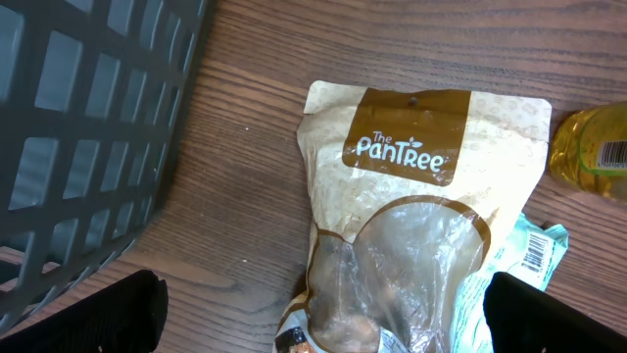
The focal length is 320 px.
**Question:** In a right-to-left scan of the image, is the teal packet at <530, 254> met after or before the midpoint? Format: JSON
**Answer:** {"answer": "before"}

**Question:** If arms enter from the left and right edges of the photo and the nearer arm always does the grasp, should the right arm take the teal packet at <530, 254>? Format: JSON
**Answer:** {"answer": "yes"}

